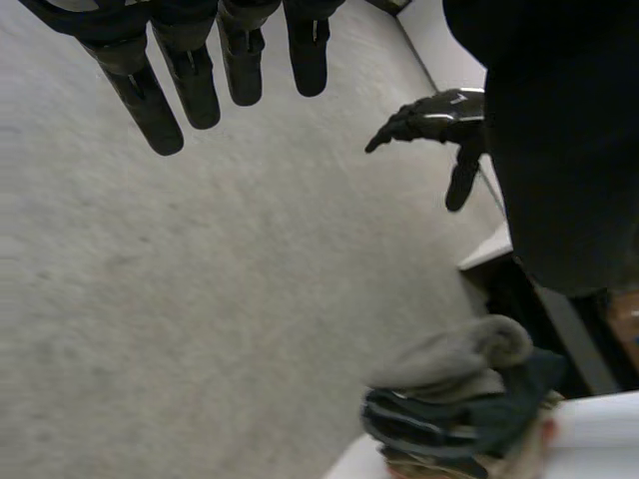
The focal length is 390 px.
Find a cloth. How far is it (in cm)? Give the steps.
Pixel: (444, 368)
Edges: (367, 380), (532, 347)
Size in pixels = sqrt((532 - 367)^2 + (380 - 347)^2) = 168 px
Real size: about 24.5 cm
Depth = focal length * real size / size in pixels = 390 * 24.5 / 168 = 56.9 cm
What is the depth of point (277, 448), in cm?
76.8
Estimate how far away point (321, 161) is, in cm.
129.3
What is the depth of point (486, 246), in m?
1.839
